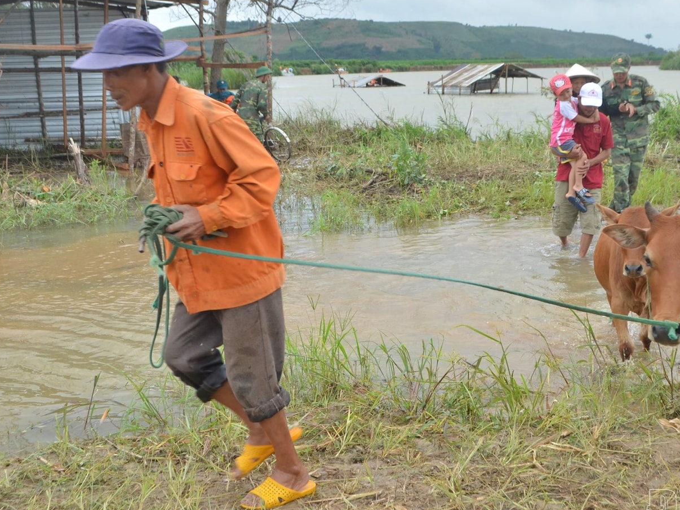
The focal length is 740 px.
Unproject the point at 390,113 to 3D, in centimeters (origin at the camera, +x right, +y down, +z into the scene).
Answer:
(106, -298, 1552)

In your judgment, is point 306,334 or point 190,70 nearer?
point 306,334

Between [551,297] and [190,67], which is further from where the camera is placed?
[190,67]

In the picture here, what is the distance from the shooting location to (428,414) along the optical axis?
12.2ft

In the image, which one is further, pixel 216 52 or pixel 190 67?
pixel 190 67

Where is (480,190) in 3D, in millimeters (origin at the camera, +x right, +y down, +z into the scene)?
(1951, -895, 10268)

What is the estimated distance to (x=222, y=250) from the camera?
2.73 metres

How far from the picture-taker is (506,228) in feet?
28.9

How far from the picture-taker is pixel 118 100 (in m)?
2.77

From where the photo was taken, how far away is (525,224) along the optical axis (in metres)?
9.00

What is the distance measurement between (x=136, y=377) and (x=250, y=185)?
2.41 meters

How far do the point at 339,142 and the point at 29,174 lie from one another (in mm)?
5703

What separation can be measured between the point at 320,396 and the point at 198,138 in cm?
181

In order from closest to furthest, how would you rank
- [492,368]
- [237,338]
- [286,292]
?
[237,338] → [492,368] → [286,292]

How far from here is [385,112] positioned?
19015 mm

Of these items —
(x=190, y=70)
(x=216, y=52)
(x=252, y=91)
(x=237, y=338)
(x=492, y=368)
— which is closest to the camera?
(x=237, y=338)

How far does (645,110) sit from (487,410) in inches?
208

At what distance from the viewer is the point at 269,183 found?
8.90ft

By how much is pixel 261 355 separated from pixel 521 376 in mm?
1746

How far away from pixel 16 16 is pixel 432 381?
12758 mm

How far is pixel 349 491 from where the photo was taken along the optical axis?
10.0 ft

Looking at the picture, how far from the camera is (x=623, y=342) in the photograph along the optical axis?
4.50 metres

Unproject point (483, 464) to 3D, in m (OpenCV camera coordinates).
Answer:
(0.60, 0.88, 3.16)
